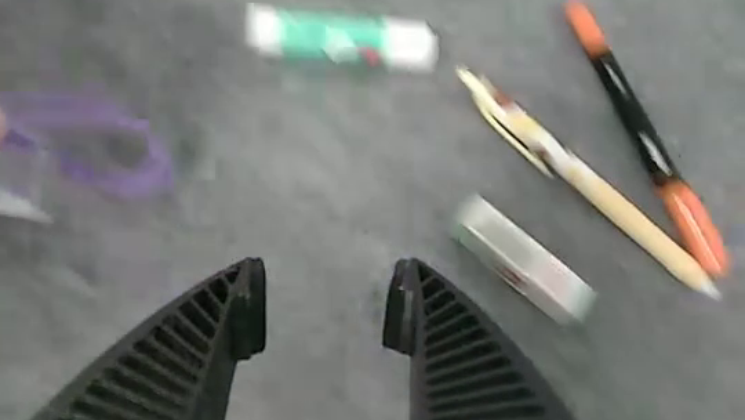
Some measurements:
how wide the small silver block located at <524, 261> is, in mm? Approximately 23mm
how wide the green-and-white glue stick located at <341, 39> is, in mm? Approximately 22mm
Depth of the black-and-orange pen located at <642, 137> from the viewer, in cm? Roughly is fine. Approximately 28cm
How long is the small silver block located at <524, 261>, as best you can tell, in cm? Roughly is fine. Approximately 7cm
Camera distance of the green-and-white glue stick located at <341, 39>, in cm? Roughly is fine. Approximately 28cm
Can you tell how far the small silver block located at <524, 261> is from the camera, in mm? Approximately 254mm
